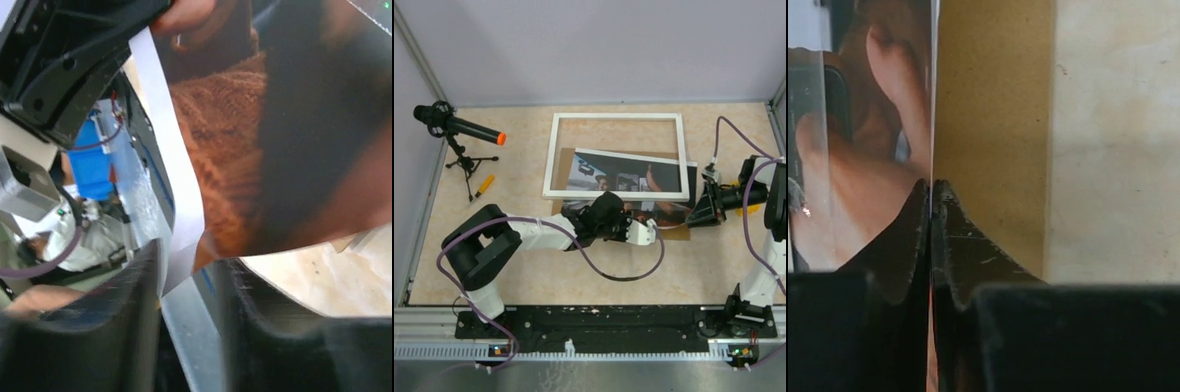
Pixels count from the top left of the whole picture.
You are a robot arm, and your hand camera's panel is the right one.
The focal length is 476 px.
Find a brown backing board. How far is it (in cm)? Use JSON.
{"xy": [1000, 31], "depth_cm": 15.1}
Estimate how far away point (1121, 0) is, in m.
0.136
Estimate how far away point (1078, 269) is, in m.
0.155
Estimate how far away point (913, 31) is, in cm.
16.4
